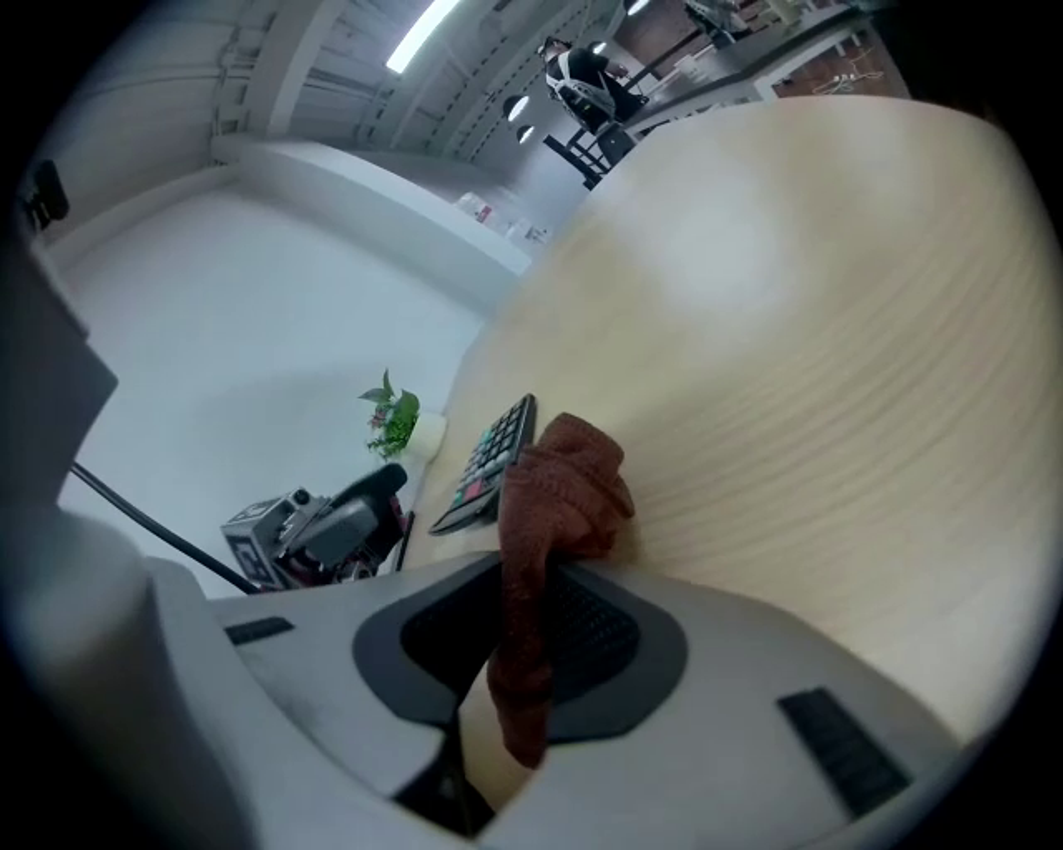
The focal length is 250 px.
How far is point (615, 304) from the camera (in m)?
0.225
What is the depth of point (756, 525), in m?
0.073
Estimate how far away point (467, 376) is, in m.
0.686
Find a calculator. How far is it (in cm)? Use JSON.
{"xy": [487, 457], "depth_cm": 25.2}
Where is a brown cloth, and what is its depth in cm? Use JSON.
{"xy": [542, 500], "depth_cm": 9.5}
